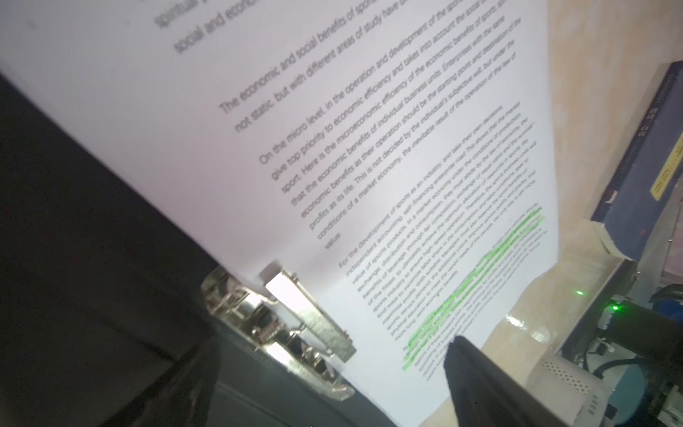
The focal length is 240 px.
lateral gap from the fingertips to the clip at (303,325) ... left: 0.014 metres
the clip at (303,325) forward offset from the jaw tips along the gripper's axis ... 0.021 metres
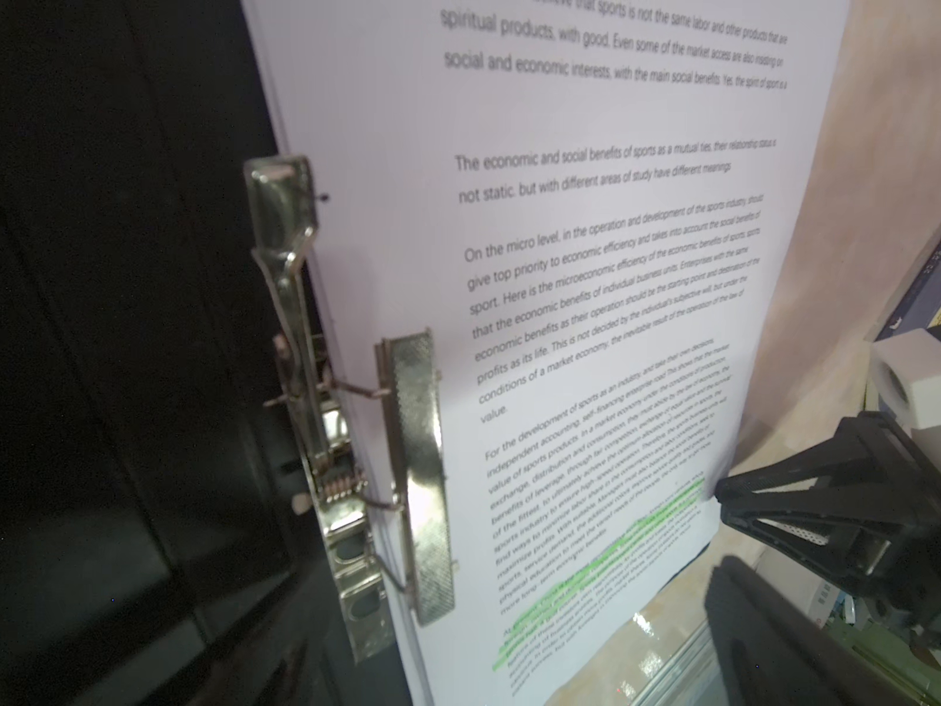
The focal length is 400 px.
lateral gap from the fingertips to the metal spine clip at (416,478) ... left: 0.021 metres
